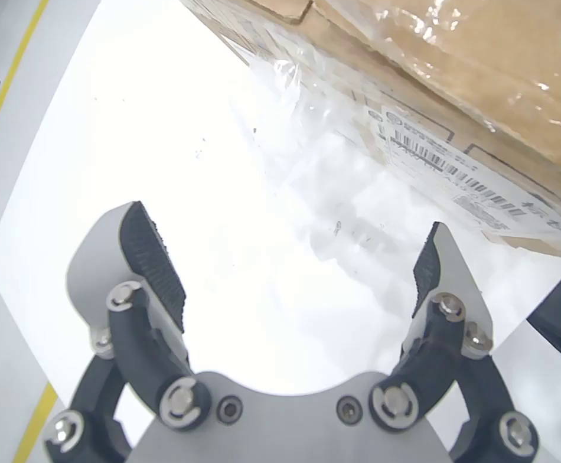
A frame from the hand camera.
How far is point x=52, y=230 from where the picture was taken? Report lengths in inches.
15.8in

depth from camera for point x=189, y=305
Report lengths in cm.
30.9cm

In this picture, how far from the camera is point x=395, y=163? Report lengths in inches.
7.2in

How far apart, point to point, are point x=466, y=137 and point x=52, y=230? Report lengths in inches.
19.7in

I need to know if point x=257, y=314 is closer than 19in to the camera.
yes

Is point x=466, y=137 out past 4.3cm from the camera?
yes

